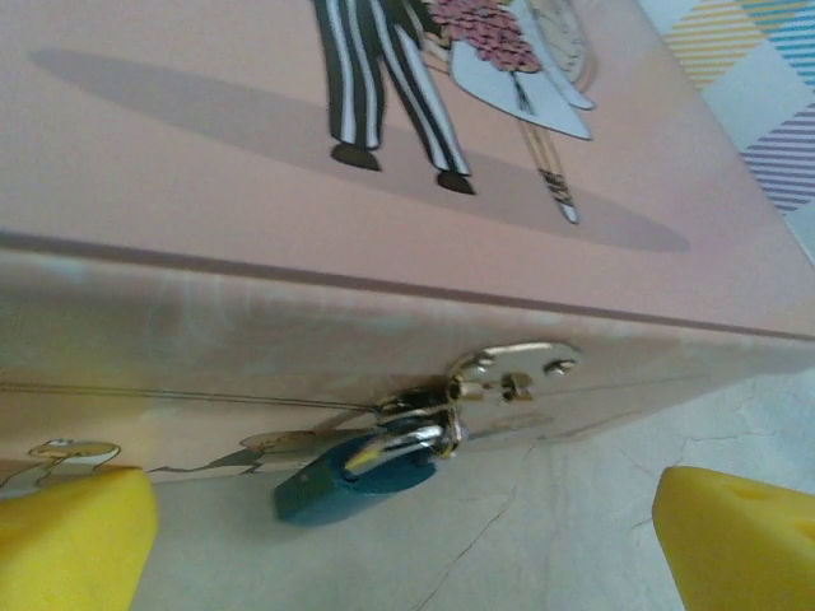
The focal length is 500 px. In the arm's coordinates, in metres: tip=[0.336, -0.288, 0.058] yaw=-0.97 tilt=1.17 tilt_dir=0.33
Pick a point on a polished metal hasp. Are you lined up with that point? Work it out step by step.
Polished metal hasp: at (516, 367)
Spot straight below the gripper: (390, 502)
Offset right in the picture ≈ 0.000 m
Offset up in the picture ≈ 0.012 m
Picture right, in the arm's axes = (cos(yaw), sin(yaw)) = (cos(-0.97), sin(-0.97)) = (0.565, -0.825)
Picture up, in the arm's axes = (-sin(yaw), cos(yaw)) = (0.825, 0.565)
Move = offset right × picture right + offset up × picture up = 0.000 × (0.565, -0.825) + 0.012 × (0.825, 0.565) = (0.010, 0.007) m
Goal = tip + move = (0.336, -0.288) + (0.010, 0.007) = (0.346, -0.281) m
Length of the move = √(0.010² + 0.007²) = 0.012 m
Lined up (within 0.02 m)? 0.012 < 0.02, so yes
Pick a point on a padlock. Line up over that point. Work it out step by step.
Padlock: at (363, 470)
Spot straight below the gripper: (390, 502)
Offset right in the picture ≈ -0.008 m
Offset up in the picture ≈ 0.004 m
Picture right, in the arm's axes = (cos(yaw), sin(yaw)) = (cos(-0.97), sin(-0.97)) = (0.565, -0.825)
Picture up, in the arm's axes = (-sin(yaw), cos(yaw)) = (0.825, 0.565)
Move = offset right × picture right + offset up × picture up = -0.008 × (0.565, -0.825) + 0.004 × (0.825, 0.565) = (-0.001, 0.009) m
Goal = tip + move = (0.336, -0.288) + (-0.001, 0.009) = (0.335, -0.279) m
Length of the move = √((-0.001)² + 0.009²) = 0.009 m
Lined up before moving (within 0.02 m)? 0.009 < 0.02, so yes
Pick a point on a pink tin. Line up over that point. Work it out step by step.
Pink tin: at (192, 127)
Spot straight below the gripper: (390, 502)
Offset right in the picture ≈ -0.054 m
Offset up in the picture ≈ 0.020 m
Picture right, in the arm's axes = (cos(yaw), sin(yaw)) = (cos(-0.97), sin(-0.97)) = (0.565, -0.825)
Picture up, in the arm's axes = (-sin(yaw), cos(yaw)) = (0.825, 0.565)
Move = offset right × picture right + offset up × picture up = -0.054 × (0.565, -0.825) + 0.020 × (0.825, 0.565) = (-0.014, 0.056) m
Goal = tip + move = (0.336, -0.288) + (-0.014, 0.056) = (0.322, -0.232) m
Length of the move = √((-0.014)² + 0.056²) = 0.058 m
Lined up before moving (within 0.02 m)? 0.058 ≥ 0.02, so no
